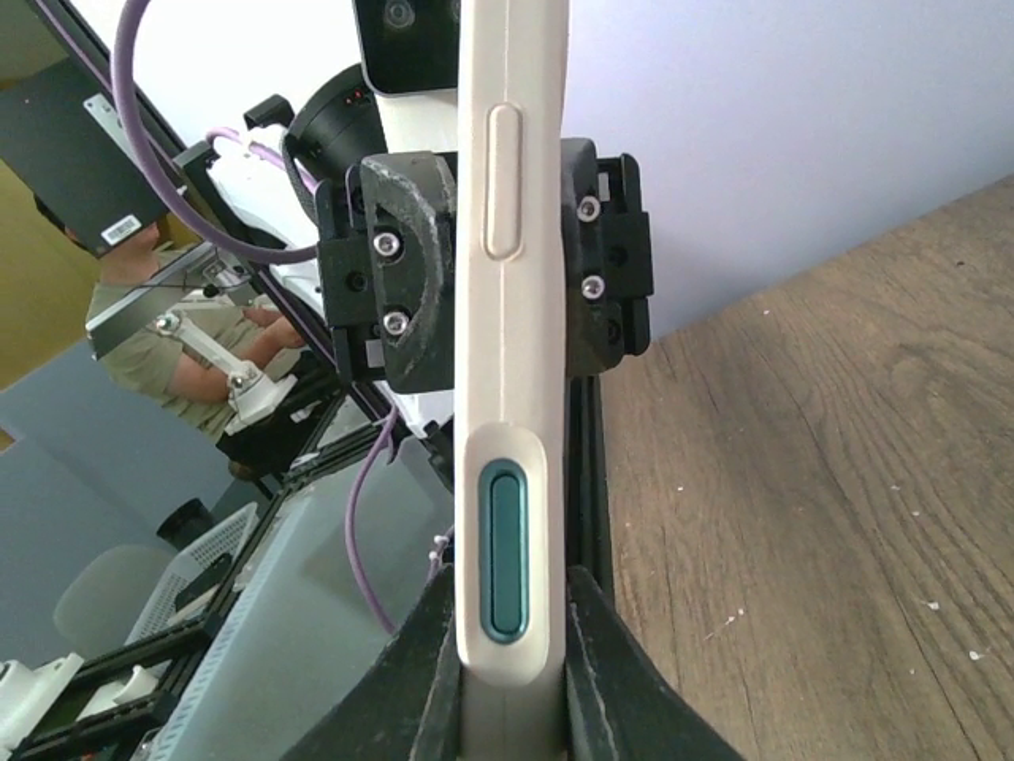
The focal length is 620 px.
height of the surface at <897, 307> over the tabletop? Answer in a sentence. The surface at <897, 307> is 0.0 cm above the tabletop.
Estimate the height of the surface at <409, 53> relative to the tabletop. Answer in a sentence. Measured up from the tabletop, the surface at <409, 53> is at 37.8 cm.
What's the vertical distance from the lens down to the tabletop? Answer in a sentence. The lens's height over the tabletop is 36.2 cm.
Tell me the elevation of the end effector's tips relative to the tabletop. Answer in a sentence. To bring its tips level with the tabletop, the hand must descend 29.8 cm.
